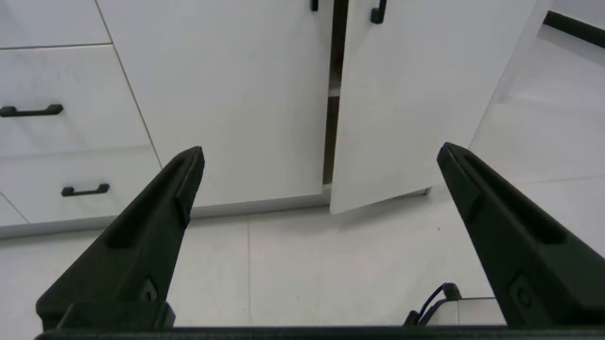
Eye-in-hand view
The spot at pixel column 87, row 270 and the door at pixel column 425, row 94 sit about 703 mm from each other.
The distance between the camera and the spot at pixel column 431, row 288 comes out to 754 mm.
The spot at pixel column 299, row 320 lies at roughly 696 mm from the camera.
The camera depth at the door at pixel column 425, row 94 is 668 mm.
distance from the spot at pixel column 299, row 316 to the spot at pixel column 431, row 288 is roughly 330 mm
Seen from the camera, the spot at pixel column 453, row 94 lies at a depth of 683 mm.
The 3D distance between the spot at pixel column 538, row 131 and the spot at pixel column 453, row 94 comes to 897 mm.
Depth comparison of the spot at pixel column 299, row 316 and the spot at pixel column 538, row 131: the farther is the spot at pixel column 538, row 131.
